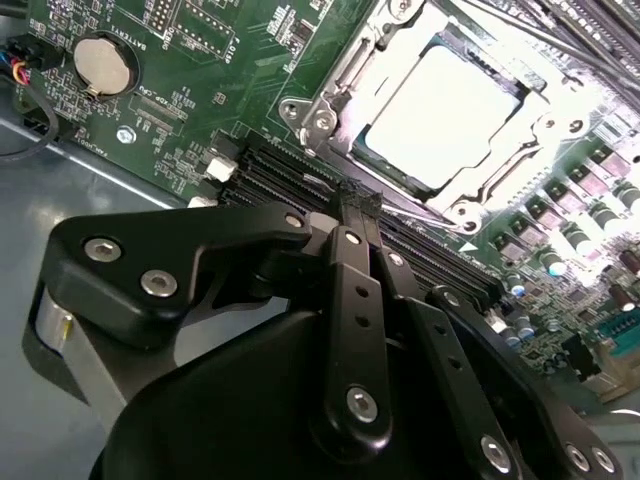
(1) Measure how far the surface at <251, 197> and the surface at <504, 465> are from each other. Answer in centimetres.
Solution: 13.5
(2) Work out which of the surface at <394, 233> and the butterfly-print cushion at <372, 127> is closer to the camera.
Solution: Can't see any butterfly-print cushion.
(3) For the log: distance between the surface at <106, 91> and the surface at <483, 276>? Answer in centimetres.
Solution: 18.1
(4) camera to the pale square metal cpu at <441, 116> distance pls
Answer in centimetres.
Solution: 14.4
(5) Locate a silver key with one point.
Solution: No silver key in this image.
